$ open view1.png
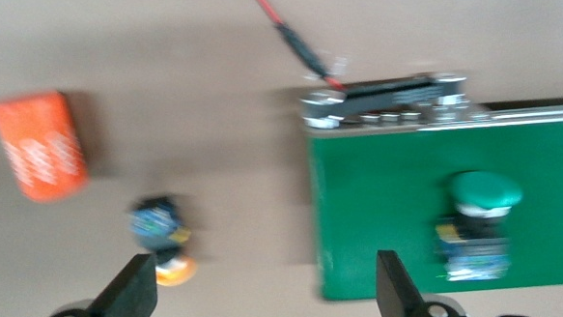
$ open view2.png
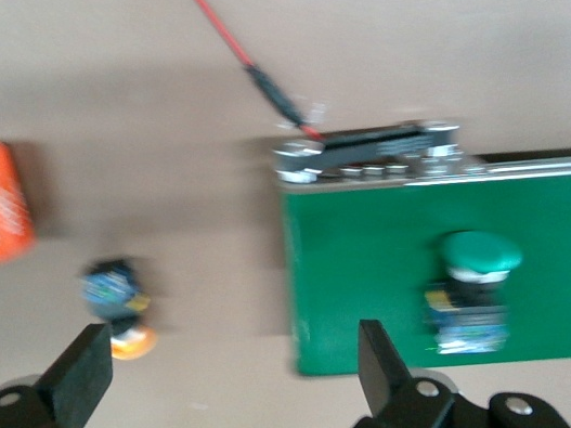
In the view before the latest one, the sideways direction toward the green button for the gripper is right.
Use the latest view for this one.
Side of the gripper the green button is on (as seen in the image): right
